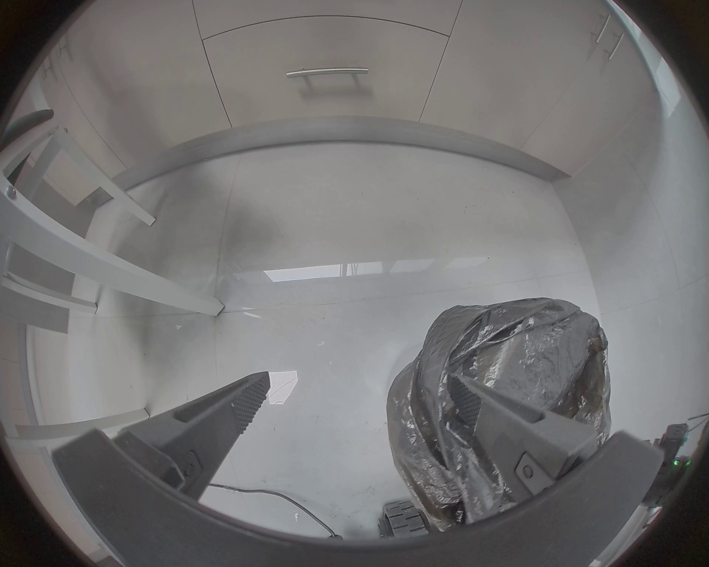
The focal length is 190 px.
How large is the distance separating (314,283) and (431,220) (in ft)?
0.995

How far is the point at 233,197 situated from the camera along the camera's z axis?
39.4 centimetres

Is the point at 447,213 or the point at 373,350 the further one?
the point at 447,213

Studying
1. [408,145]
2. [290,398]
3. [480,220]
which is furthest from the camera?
[408,145]

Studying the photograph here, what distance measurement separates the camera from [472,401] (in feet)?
0.216

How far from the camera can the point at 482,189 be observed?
0.478m

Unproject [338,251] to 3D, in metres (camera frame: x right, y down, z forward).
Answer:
(-0.031, -0.063, 0.375)

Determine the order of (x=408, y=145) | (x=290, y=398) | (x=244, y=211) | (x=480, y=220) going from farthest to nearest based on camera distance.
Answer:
1. (x=408, y=145)
2. (x=480, y=220)
3. (x=244, y=211)
4. (x=290, y=398)

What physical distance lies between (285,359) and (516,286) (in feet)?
1.821

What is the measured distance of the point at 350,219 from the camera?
399 mm

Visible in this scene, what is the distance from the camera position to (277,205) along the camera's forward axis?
396mm

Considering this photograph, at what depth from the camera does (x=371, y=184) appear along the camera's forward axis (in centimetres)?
43.3

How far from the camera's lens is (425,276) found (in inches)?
14.86

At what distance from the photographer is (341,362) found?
0.317 meters

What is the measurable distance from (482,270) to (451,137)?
1.351 ft

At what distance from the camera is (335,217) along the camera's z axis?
398 mm

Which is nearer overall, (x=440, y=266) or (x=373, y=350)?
(x=373, y=350)

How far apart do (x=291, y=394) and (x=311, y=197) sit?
40.6 centimetres

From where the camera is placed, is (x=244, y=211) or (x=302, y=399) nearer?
(x=302, y=399)

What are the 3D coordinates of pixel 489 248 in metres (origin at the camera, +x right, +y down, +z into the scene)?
(0.340, -0.088, 0.416)

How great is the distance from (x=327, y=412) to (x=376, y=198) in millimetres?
454

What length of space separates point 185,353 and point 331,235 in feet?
1.266

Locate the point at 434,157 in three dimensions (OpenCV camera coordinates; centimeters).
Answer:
(24.4, -38.8, 49.4)
